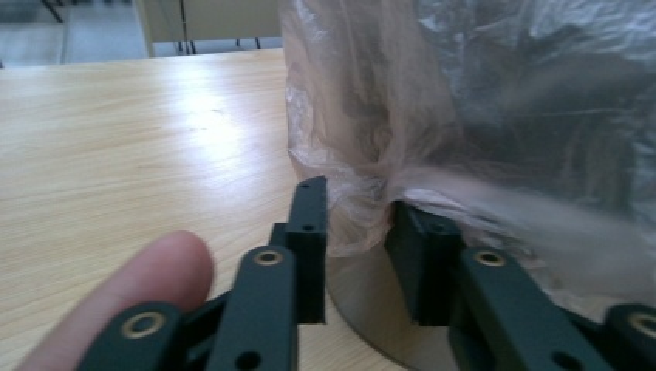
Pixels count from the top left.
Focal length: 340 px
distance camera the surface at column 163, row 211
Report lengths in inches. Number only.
9.1
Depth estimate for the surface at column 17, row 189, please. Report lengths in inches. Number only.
9.1
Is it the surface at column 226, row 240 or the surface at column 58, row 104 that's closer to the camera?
surface at column 226, row 240
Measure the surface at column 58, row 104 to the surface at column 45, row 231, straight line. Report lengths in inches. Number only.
7.2
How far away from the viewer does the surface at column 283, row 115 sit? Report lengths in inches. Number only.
13.9
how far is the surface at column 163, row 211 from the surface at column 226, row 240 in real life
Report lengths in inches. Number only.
2.1
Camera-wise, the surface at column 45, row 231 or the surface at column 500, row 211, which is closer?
surface at column 500, row 211
